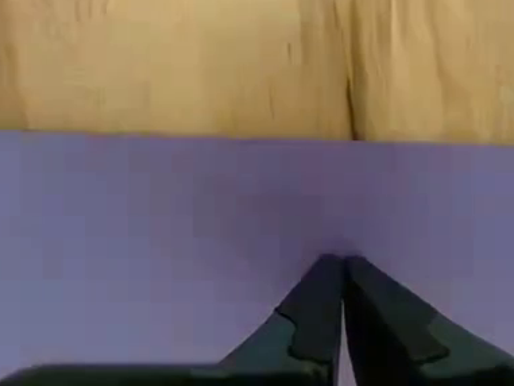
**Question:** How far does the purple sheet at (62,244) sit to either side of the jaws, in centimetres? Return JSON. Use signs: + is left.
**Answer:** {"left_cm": 6.7}

